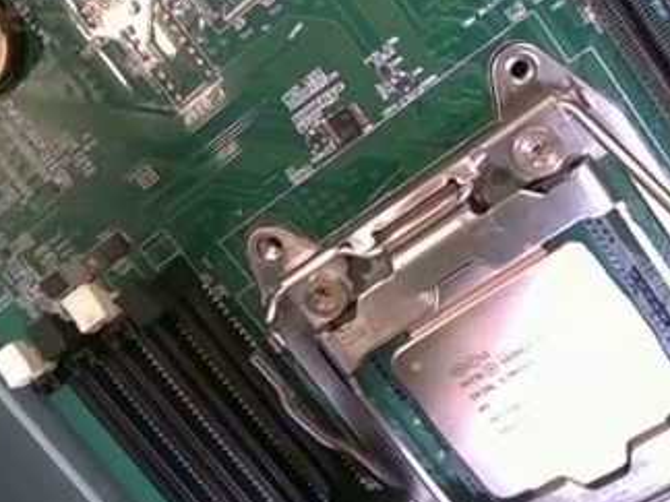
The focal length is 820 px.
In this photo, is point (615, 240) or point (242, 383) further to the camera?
point (242, 383)

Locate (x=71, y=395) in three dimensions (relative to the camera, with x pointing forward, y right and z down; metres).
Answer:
(0.170, -0.056, 0.031)

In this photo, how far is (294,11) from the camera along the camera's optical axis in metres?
0.144

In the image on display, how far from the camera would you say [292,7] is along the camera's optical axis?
0.144 meters

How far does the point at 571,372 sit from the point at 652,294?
2.0 centimetres

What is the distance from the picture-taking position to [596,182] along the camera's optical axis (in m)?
0.138

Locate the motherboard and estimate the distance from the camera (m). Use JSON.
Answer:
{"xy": [267, 67], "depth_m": 0.148}

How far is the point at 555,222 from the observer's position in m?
0.141

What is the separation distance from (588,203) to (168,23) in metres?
0.081

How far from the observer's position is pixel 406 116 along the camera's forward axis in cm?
14.7

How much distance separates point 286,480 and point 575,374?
64 mm

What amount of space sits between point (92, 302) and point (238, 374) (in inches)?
1.36

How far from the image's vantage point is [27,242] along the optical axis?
165 mm

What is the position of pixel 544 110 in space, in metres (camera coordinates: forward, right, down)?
(0.139, 0.035, -0.024)

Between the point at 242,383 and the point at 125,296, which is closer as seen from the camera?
the point at 125,296

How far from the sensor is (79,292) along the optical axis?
146 millimetres

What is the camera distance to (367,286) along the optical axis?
0.499 feet
